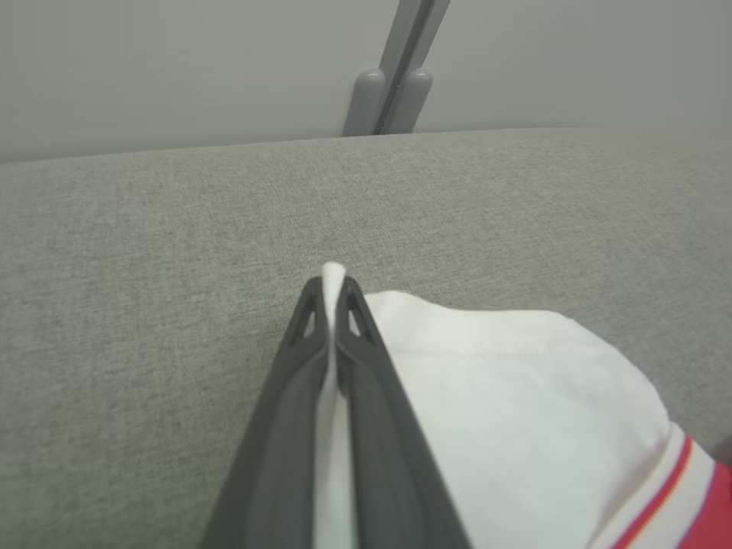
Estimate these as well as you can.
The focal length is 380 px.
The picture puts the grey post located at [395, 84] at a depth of 482 millimetres.
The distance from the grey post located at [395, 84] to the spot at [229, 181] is 387 millimetres.
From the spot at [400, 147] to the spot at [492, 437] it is 159 millimetres.
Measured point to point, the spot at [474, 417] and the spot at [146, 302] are 119 millimetres apart.
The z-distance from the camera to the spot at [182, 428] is 106 millimetres.
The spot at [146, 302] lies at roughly 125 millimetres from the camera.
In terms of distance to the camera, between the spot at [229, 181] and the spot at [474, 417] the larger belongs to the spot at [229, 181].
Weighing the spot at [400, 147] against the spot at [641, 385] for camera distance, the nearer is the spot at [641, 385].
